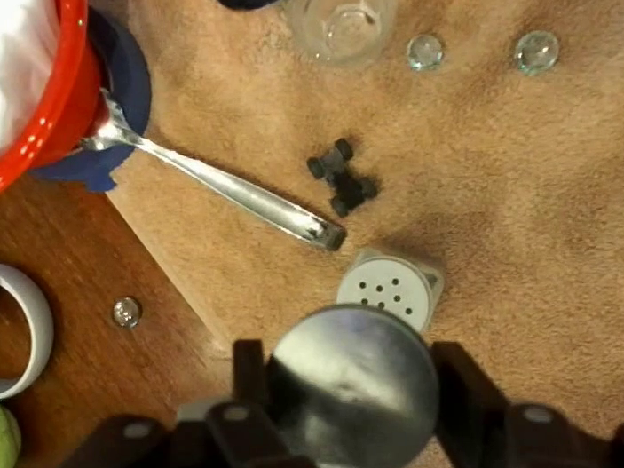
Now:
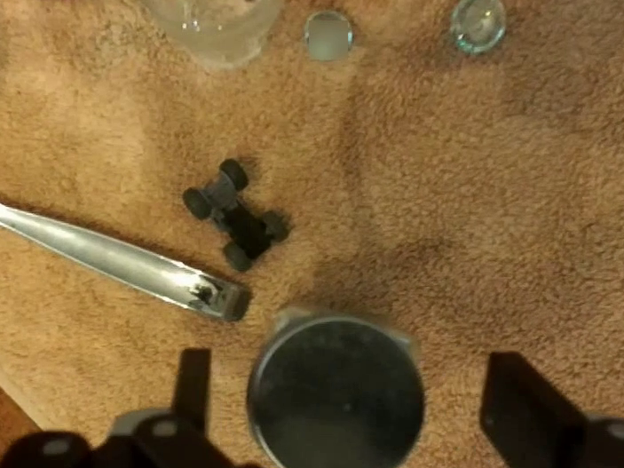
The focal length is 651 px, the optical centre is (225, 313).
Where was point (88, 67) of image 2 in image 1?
[251, 63]
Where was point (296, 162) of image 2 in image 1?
[389, 143]
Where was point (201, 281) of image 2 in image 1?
[312, 221]
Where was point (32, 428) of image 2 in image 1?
[187, 309]
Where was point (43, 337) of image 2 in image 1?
[201, 248]
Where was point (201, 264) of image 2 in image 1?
[314, 209]
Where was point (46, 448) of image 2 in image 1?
on the gripper
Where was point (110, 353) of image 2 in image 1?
[245, 264]
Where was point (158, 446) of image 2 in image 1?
on the gripper
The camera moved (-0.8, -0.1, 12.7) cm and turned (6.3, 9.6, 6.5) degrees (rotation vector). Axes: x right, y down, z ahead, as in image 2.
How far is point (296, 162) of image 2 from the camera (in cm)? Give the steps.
Match in image 1: (389, 143)
Lens distortion: small
Corrected for the turn = (389, 143) rotated by (-6.3, -9.6, -6.5) degrees = (259, 210)
Shift in y = 210 − 162 = 48 px
Pixels from centre = 210 − 313 = -103 px
Depth = (focal length × move down − pixels from centre × move ahead) / shift = (651 × (-0.1) − (-103) × 12.7) / 48 = (-65.1 − (-1308.1)) / 48 = 1243 / 48 = 25.9 cm
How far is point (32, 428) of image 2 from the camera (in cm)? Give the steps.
Match in image 1: (187, 309)
Lens distortion: small
Corrected for the turn = (187, 309) rotated by (-6.3, -9.6, -6.5) degrees = (79, 392)
Shift in x = 79 − 32 = 47 px
Pixels from centre = 79 − 225 = -146 px
Depth = (focal length × move right − pixels from centre × move ahead) / shift = (651 × (-0.8) − (-146) × 12.7) / 47 = (-520.8 − (-1854.2)) / 47 = 1333.4 / 47 = 28.4 cm
